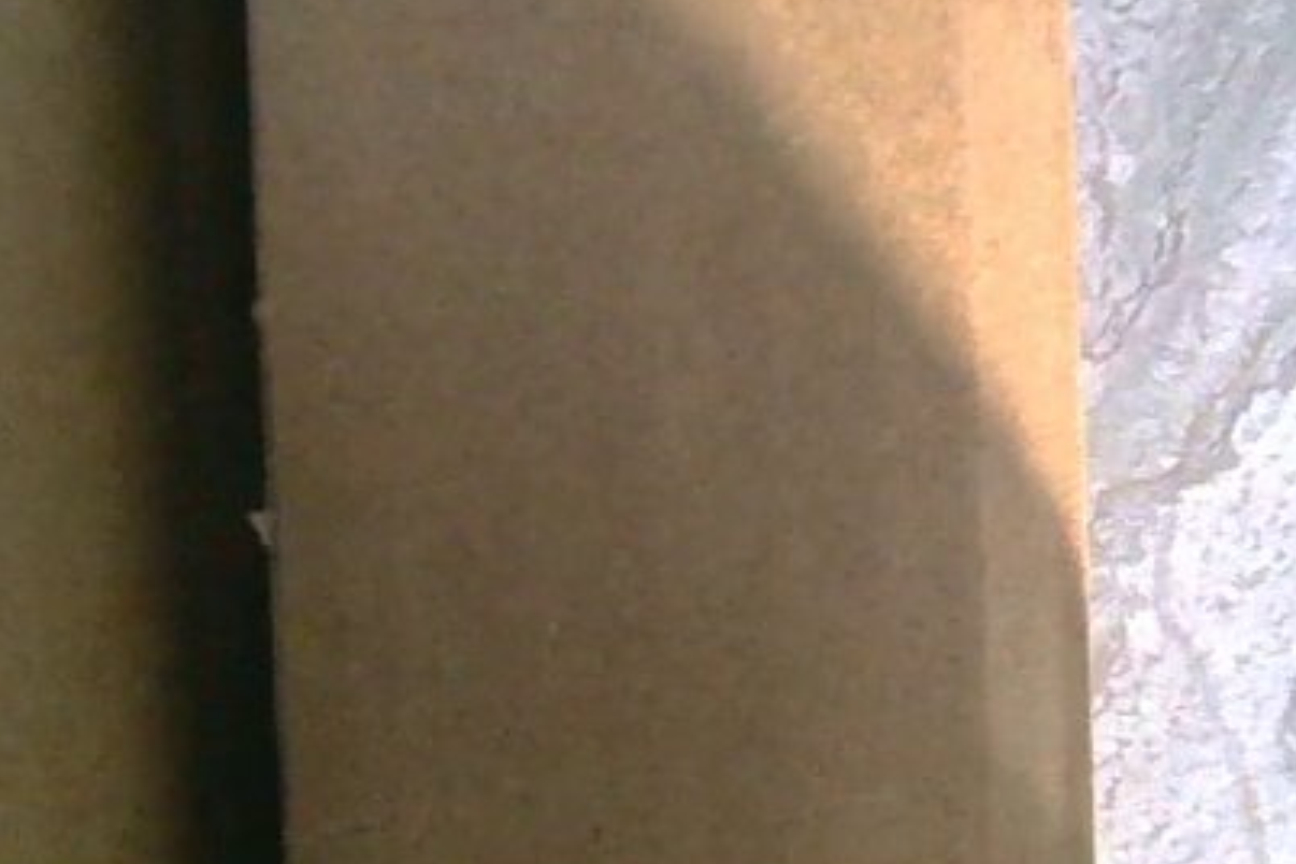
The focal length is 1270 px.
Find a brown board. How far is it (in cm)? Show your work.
Location: (662, 75)
Opposite edges: (279, 555), (1078, 529)
Span in the image = √((1078 − 279)² + (555 − 529)²) = 799 px
Physical span ≈ 4.3 cm
Depth = focal length × physical span ÷ span in the image = 1270 × 4.3 ÷ 799 = 6.8 cm
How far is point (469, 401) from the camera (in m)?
0.065
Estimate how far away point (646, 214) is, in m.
0.065
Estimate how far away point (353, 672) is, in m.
0.066
